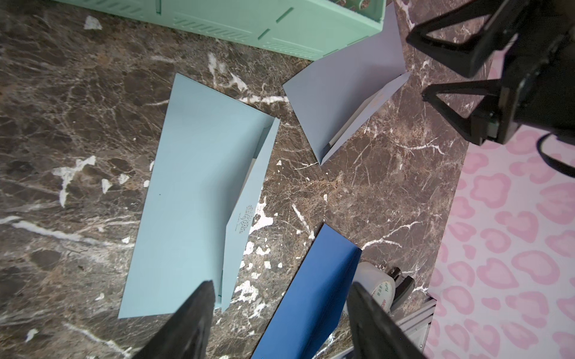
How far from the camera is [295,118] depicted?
24.4 cm

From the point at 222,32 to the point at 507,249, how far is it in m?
0.783

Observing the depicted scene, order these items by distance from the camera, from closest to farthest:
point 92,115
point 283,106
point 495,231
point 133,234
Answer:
point 92,115 → point 133,234 → point 283,106 → point 495,231

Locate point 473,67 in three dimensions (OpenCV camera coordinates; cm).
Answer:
(14.9, -8.1, 15.5)

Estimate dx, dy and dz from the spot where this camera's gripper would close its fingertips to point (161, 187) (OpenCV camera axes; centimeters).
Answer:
(-11.0, -4.3, 9.1)

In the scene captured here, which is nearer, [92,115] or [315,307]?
[92,115]

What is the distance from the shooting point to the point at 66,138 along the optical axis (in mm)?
149

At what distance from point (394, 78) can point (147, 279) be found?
1.350 ft

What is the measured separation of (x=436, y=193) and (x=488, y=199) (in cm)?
21.7

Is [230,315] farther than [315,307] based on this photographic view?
No

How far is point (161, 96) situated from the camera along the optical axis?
0.173m

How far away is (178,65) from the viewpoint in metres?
0.175

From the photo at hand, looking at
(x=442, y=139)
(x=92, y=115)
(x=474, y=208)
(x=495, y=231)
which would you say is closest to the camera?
(x=92, y=115)

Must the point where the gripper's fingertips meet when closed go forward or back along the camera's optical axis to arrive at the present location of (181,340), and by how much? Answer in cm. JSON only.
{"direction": "back", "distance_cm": 3.4}

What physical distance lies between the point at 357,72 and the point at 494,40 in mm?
147

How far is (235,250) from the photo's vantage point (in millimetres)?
231

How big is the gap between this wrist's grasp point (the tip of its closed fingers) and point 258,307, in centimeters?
21.4

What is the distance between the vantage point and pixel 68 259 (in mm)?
163

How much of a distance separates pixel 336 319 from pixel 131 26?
1.305 feet

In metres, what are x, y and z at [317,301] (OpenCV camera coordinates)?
(0.061, 0.189, 0.330)

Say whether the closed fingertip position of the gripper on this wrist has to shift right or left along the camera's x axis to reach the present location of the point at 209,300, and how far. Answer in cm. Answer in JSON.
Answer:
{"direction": "left", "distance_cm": 2.9}

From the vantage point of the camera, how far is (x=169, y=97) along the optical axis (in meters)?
0.176

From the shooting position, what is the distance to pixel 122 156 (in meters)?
0.168

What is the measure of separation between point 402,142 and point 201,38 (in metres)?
0.353

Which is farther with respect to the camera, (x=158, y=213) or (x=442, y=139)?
(x=442, y=139)

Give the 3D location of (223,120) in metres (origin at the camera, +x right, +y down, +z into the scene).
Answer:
(-0.058, -0.055, 0.202)

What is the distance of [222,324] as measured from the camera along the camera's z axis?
25.0cm
